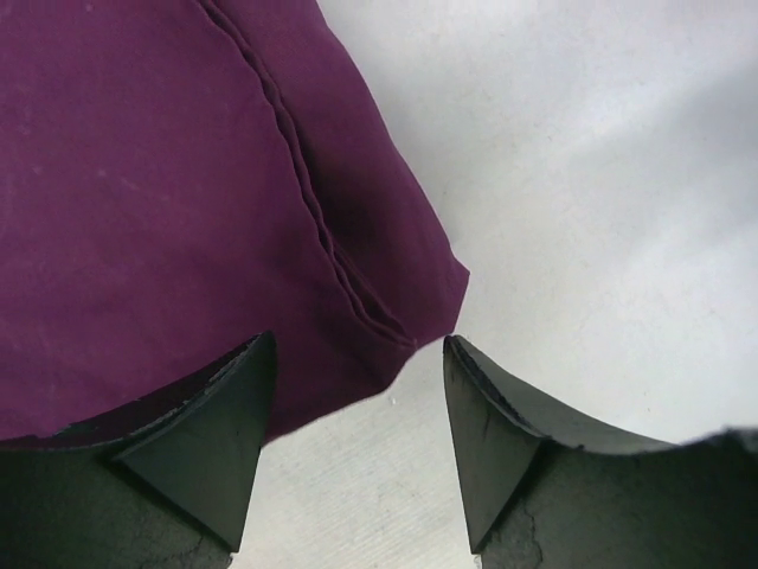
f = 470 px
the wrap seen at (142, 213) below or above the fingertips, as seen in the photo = above
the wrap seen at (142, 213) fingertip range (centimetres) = 9.9
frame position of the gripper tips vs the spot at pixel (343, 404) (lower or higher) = higher
